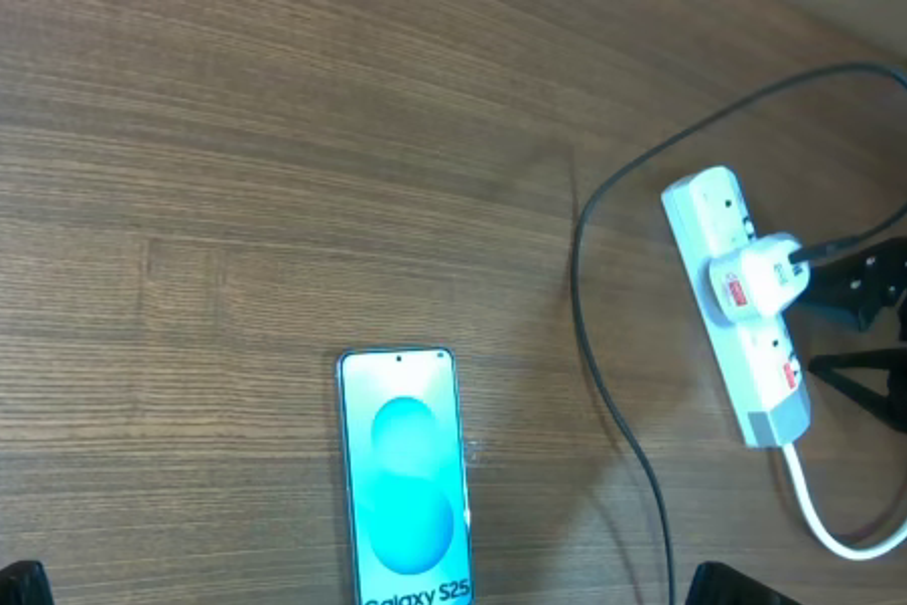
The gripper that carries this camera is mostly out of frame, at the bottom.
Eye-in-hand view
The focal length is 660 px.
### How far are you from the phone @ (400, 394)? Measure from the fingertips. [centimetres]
roughly 26.0 centimetres

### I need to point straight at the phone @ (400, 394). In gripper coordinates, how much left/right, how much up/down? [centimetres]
right by 1.2 centimetres, down by 9.9 centimetres

